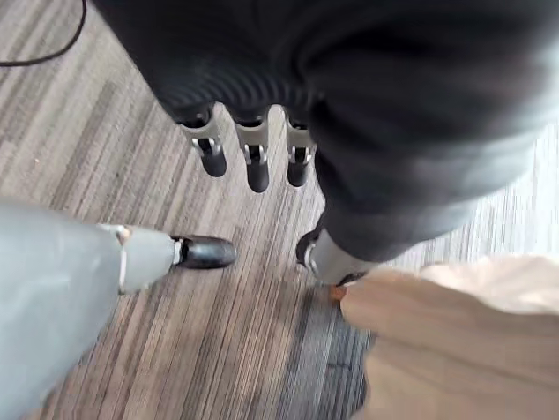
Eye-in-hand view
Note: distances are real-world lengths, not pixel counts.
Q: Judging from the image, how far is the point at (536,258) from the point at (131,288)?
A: 41.8 centimeters
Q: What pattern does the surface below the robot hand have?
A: Streaky, wood-like stripes
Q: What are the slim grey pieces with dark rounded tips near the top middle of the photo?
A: They are the fingers of a robotic hand.
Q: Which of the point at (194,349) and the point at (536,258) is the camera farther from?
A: the point at (194,349)
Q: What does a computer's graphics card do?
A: It processes and produces the images shown on the screen.
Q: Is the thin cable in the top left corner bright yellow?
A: No, it's black.
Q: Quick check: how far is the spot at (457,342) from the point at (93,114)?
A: 69.7 centimeters
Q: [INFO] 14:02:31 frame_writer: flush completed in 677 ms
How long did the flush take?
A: 677 ms
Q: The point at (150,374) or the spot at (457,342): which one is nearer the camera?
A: the spot at (457,342)
